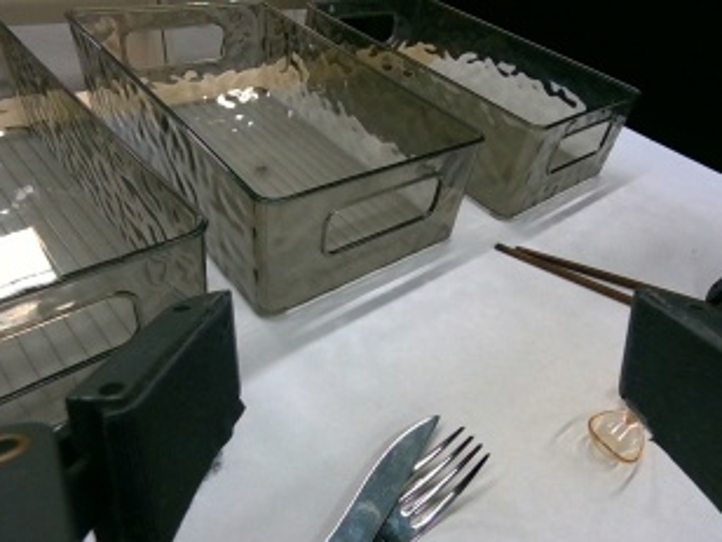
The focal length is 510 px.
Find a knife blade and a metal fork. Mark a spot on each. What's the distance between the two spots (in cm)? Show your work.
Knife blade: at (348, 540), depth ≈ 19.3 cm
Metal fork: at (427, 498), depth ≈ 21.4 cm
Offset in the image plane ≈ 3.3 cm
Depth offset = 21.4 - 19.3 = 2.1 cm
Distance = sqrt(offset in the image plane^2 + depth offset^2) = sqrt(3.3^2 + 2.1^2) = 3.9 cm
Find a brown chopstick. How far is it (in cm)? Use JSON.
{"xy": [566, 268], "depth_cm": 35.0}
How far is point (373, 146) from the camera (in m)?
0.384
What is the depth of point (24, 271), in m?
0.265
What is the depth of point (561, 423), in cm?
25.3
